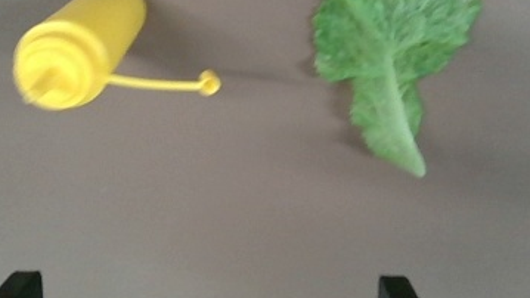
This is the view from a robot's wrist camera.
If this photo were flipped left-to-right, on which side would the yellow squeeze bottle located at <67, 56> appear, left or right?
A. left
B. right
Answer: B. right
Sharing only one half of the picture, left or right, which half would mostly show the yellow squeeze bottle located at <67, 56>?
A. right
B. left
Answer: B. left
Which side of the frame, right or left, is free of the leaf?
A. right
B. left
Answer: B. left
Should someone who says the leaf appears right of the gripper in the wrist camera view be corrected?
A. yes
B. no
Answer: B. no
